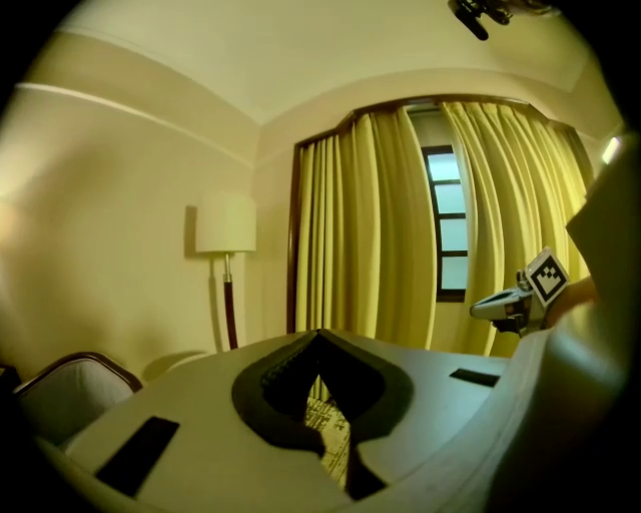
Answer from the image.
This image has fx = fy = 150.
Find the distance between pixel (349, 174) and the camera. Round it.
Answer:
100 cm
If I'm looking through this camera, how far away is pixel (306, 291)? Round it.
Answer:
105 cm
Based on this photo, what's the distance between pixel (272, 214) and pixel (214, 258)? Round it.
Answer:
59 cm
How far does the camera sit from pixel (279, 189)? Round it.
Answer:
117 cm
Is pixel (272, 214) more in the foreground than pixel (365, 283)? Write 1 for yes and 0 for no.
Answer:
0
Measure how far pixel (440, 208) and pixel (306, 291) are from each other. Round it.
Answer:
112 cm
